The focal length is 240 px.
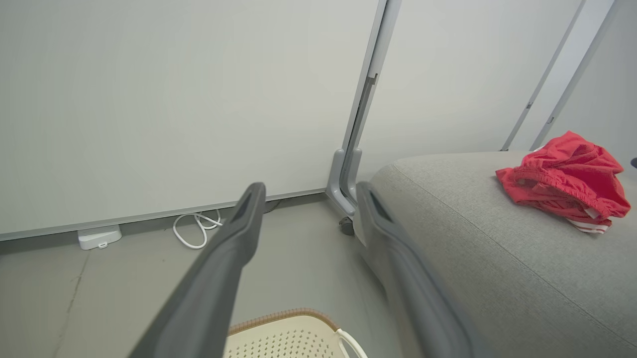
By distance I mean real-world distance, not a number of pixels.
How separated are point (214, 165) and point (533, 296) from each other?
27.75 inches

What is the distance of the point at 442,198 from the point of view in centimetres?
47.2

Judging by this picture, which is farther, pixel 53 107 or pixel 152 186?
pixel 152 186

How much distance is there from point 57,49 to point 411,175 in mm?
732

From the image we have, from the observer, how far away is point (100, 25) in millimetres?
421

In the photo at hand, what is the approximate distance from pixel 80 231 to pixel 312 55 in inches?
29.69

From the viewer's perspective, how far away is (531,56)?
1.073 metres

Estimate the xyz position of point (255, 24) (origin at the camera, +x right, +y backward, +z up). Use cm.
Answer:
(-14.4, -53.9, 33.2)

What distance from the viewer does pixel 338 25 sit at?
2.056ft

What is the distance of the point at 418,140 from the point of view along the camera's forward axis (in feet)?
3.367

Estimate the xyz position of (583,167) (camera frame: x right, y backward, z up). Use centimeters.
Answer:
(44.4, -38.6, 0.8)

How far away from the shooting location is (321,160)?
0.839 m

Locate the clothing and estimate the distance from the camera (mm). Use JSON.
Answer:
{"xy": [562, 179], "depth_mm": 401}

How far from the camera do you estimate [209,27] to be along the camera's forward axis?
1.645 ft

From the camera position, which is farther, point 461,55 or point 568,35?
point 568,35

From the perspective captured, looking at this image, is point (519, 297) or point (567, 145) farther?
point (567, 145)

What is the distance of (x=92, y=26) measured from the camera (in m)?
0.416

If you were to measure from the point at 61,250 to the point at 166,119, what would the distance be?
0.443 meters
